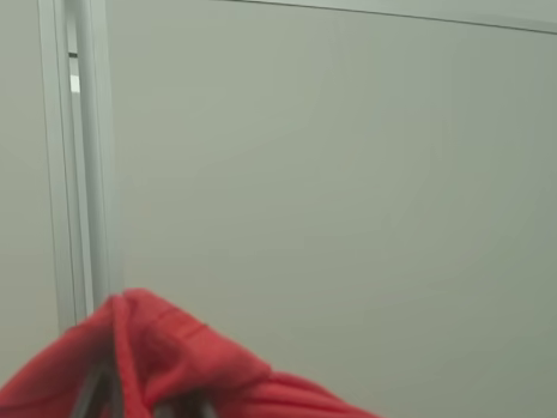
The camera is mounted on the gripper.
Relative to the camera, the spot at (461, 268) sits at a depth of 34 inches.
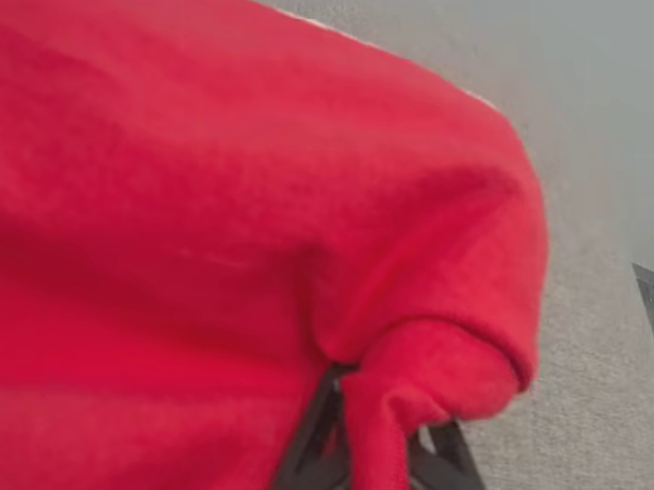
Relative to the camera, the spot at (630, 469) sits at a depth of 7 inches.
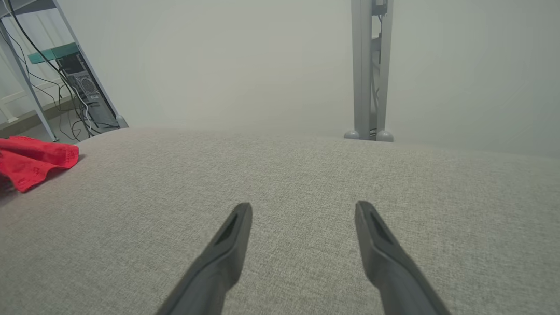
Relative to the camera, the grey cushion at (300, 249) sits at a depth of 7 inches.
